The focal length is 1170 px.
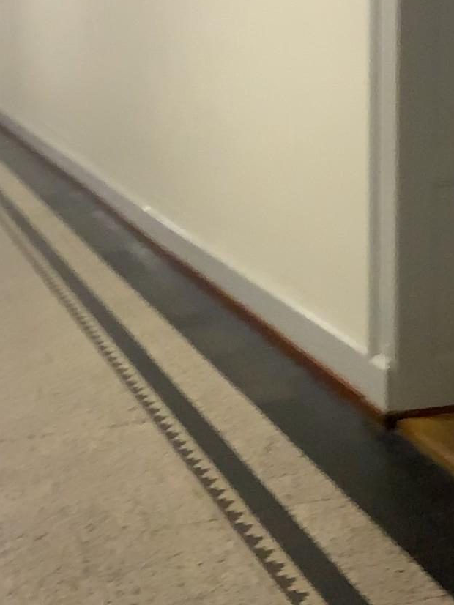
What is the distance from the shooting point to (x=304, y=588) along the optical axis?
9.96 feet

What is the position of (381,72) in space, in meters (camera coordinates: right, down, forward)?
(0.51, -0.75, 3.78)

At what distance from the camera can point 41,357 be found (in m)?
4.73

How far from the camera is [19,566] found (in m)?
3.16

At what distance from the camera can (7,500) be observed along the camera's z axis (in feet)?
11.6

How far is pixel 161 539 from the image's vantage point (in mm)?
3302

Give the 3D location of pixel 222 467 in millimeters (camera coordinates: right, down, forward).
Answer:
(-15, 507, 3745)

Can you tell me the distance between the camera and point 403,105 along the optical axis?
3807 millimetres

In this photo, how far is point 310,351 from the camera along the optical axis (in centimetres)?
464

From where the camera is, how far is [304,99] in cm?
461

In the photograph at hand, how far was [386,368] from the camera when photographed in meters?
4.02
